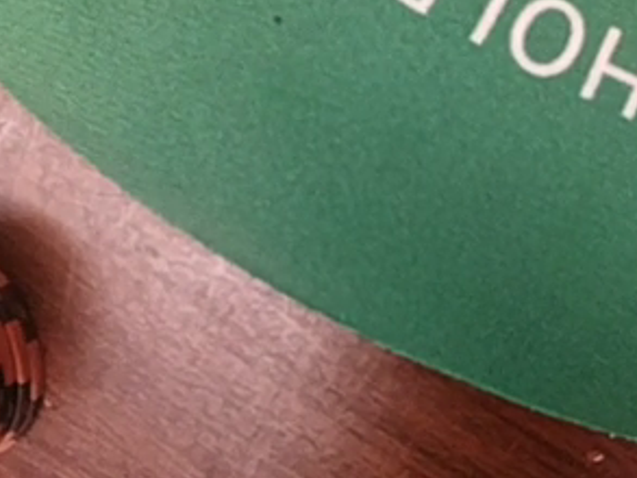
the point at x=561, y=298 camera distance:
0.096 meters.
range the point at x=585, y=433 to the point at x=479, y=242:
0.034 meters.
depth to the point at x=479, y=242:
0.097 meters.
real distance the point at x=561, y=298 to the point at x=109, y=7:
0.077 meters.
the point at x=555, y=429 camera range:
0.103 meters.
the point at x=344, y=235 distance from viewpoint:
0.101 meters.
the point at x=109, y=7 distance from viewpoint:
0.102 meters.
